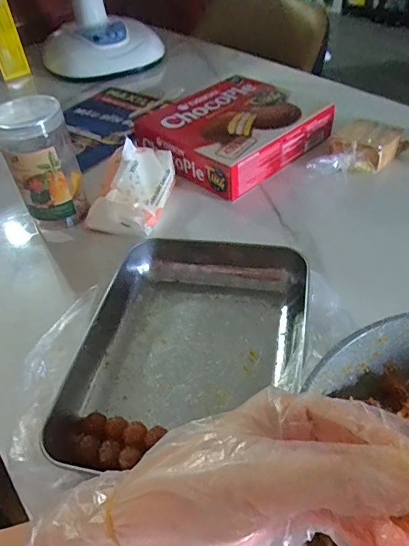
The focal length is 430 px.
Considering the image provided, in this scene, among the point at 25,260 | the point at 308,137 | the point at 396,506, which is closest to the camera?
the point at 396,506

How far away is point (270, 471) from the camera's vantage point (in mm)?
175

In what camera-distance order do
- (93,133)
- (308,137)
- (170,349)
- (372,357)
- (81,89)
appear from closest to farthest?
1. (372,357)
2. (170,349)
3. (308,137)
4. (93,133)
5. (81,89)

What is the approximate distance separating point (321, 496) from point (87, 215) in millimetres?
482

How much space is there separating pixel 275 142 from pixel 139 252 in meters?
0.27

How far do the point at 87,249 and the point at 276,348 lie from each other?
0.32 m

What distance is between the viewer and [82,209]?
597 mm

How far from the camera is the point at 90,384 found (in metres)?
0.39

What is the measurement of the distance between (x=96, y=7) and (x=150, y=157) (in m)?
0.64

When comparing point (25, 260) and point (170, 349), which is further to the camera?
point (25, 260)

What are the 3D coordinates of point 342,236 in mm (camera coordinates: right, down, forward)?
(193, -51, 604)

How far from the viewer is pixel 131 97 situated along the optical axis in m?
0.88

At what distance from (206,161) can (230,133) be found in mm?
70

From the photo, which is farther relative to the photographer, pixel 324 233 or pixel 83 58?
pixel 83 58

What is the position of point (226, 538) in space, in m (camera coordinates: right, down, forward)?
(0.009, 0.111, 0.181)

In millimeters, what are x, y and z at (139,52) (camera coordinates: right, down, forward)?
(-150, -508, 992)

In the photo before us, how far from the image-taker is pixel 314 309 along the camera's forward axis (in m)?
0.40

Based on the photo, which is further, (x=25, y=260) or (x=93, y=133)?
(x=93, y=133)

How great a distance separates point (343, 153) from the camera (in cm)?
60.5

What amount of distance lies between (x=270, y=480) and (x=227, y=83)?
2.311ft

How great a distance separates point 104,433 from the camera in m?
0.36

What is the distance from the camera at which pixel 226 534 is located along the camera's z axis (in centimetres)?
18.0

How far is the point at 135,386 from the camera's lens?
1.321 ft
